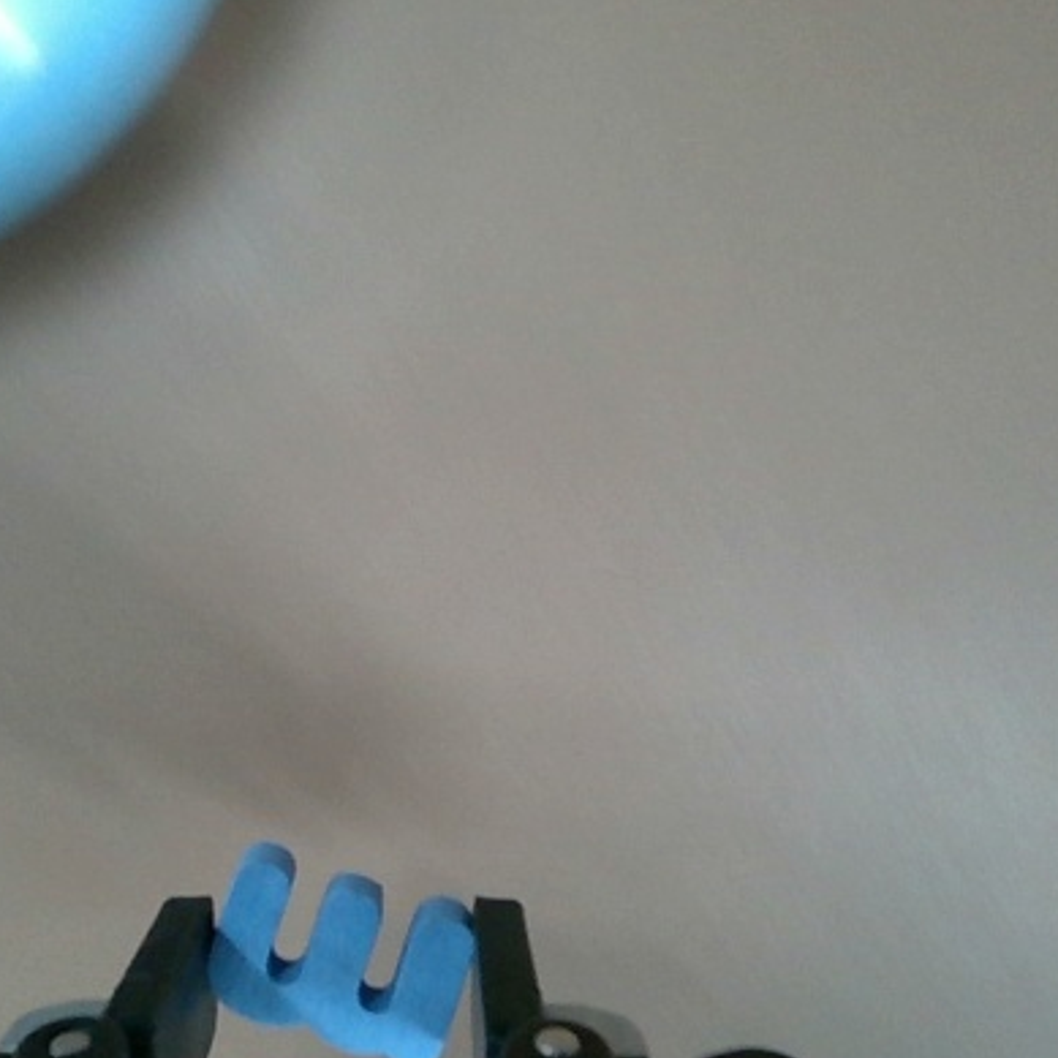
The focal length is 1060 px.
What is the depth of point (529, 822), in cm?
21.5
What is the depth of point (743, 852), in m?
0.213
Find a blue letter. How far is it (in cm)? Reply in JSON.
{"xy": [341, 956], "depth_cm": 14.6}
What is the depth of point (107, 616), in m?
0.215
